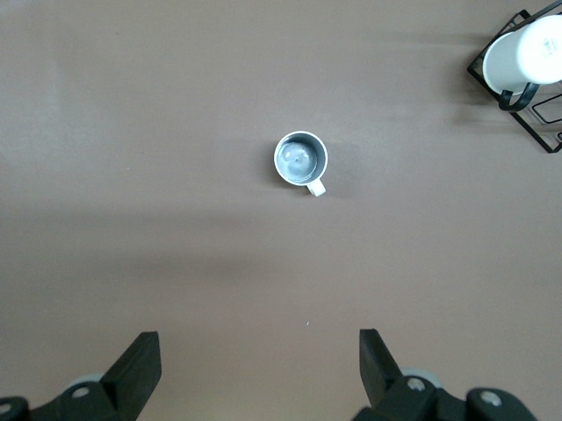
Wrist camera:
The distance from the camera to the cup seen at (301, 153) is 59.4 centimetres.
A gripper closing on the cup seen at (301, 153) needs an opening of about 9.2 centimetres.
